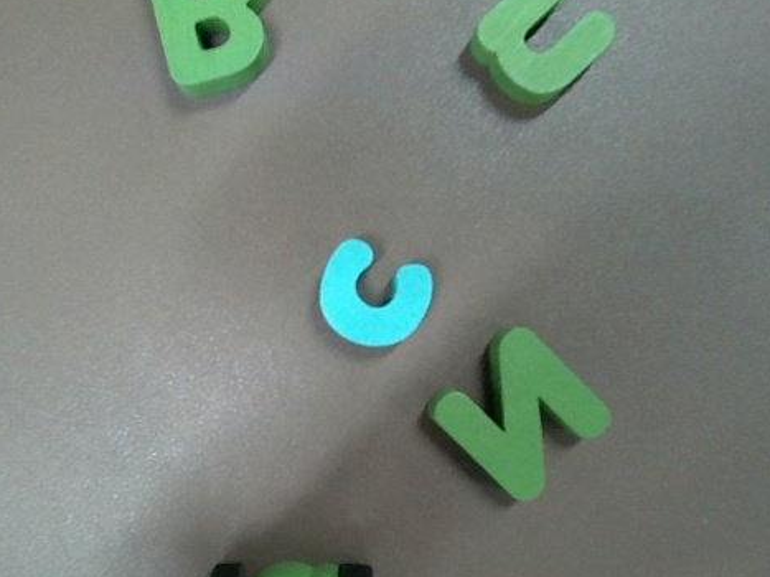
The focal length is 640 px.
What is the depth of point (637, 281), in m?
0.15
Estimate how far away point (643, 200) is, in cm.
14.7
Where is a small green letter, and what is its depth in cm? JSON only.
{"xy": [215, 42], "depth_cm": 14.5}
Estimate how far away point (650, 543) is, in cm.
15.4
